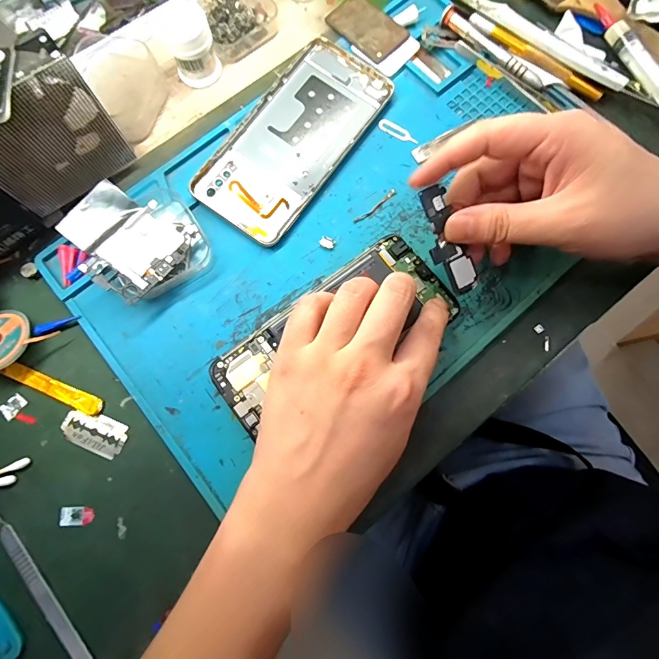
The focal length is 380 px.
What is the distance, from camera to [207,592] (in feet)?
0.563

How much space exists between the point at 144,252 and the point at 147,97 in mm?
144

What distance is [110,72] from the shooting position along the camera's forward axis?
288 mm

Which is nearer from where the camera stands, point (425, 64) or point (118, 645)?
point (118, 645)

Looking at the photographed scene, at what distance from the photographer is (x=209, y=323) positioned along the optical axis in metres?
0.255

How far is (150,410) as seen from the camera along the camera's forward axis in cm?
24.2

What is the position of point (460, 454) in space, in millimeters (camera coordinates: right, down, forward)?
(171, 163, 497)

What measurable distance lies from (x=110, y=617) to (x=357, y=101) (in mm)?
377

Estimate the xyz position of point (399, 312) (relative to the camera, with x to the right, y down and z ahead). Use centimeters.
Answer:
(3.5, -0.8, 19.1)

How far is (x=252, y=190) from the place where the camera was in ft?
0.884

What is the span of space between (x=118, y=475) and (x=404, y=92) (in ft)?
1.110

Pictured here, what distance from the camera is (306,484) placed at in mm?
175

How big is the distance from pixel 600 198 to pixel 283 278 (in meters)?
0.183

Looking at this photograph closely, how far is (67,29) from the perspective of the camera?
0.308 metres

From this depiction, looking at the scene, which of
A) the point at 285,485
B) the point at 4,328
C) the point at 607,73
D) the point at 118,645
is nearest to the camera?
the point at 285,485

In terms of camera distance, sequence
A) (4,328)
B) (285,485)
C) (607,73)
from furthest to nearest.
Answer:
(607,73) > (4,328) > (285,485)

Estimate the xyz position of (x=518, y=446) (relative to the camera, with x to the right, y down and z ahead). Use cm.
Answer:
(23.9, 14.8, 48.3)

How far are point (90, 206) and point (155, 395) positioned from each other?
0.424ft

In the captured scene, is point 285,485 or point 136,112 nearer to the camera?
point 285,485

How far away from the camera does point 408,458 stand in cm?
23.9

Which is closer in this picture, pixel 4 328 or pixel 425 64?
pixel 4 328

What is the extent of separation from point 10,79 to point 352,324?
0.218 m

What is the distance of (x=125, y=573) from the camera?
224 millimetres
